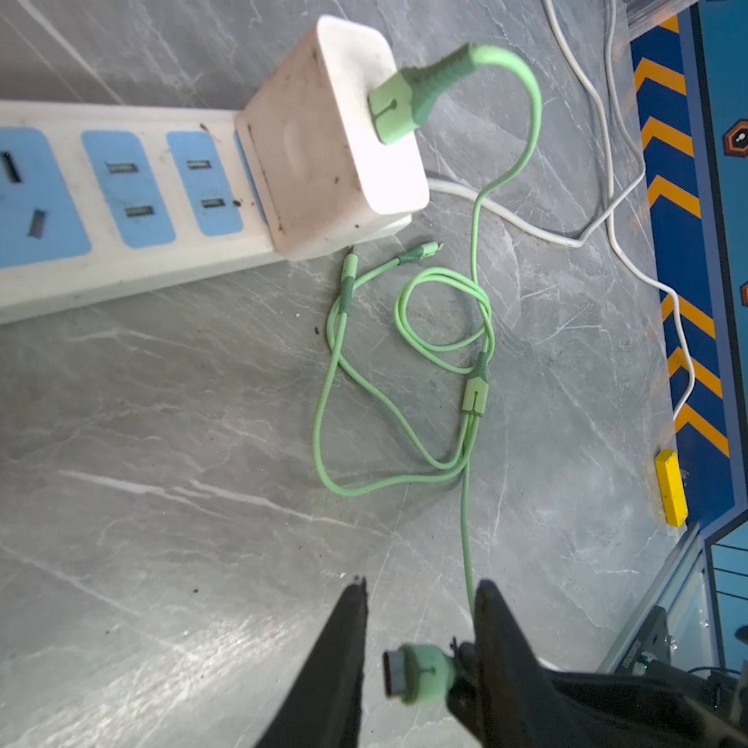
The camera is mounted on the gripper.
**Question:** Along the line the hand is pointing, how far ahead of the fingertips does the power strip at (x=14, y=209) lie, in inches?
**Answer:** 2.2 inches

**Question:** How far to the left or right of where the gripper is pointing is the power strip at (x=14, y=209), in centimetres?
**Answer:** 11.1 centimetres to the left

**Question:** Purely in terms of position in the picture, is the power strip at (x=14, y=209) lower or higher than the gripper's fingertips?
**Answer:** higher

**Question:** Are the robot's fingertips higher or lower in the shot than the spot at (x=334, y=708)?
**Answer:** higher

